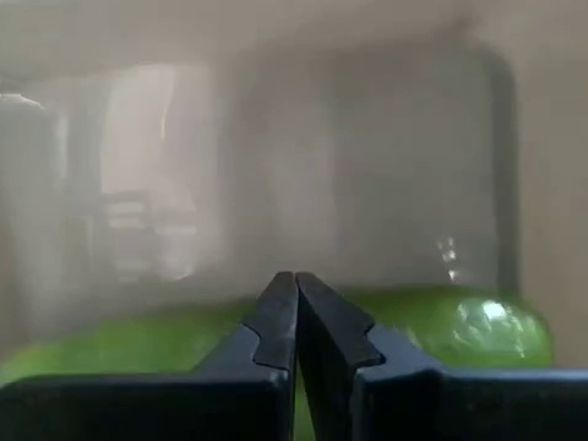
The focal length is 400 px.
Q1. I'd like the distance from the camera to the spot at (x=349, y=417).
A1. 62 mm.

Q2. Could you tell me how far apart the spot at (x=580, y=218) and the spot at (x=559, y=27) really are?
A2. 55 mm.

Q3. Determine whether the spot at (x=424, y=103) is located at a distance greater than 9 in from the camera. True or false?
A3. False.

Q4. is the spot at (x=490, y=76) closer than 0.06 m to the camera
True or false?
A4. False.

